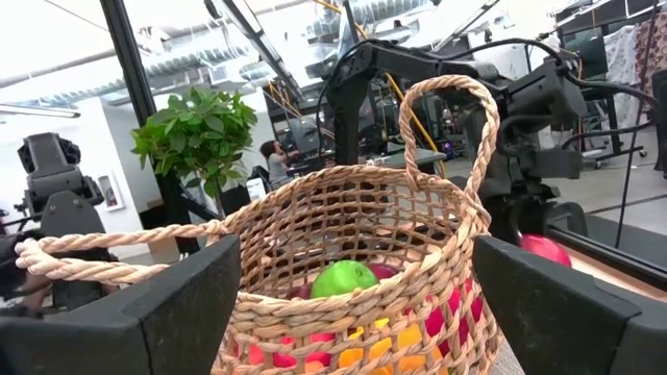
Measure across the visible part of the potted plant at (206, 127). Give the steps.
True span ≈ 18.1 cm
Opposite edges: (178, 176), (226, 93)
Apparent span = √((226 − 178)² + (176 − 93)²) = 96 px
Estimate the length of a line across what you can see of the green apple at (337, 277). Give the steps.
True span ≈ 7.1 cm
Opposite edges: (313, 284), (370, 270)
Apparent span = √((370 − 313)² + (284 − 270)²) = 59 px
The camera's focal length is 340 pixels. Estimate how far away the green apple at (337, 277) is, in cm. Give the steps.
Distance from the camera = focal length × true span / apparent span = 340 × 7.1 / 59 = 40.9 cm
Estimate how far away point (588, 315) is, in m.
0.066
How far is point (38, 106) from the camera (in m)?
4.658
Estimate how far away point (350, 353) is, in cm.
20.6
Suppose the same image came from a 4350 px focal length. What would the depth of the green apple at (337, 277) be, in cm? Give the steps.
Distance from the camera = focal length × true span / apparent span = 4350 × 7.1 / 59 = 523.5 cm
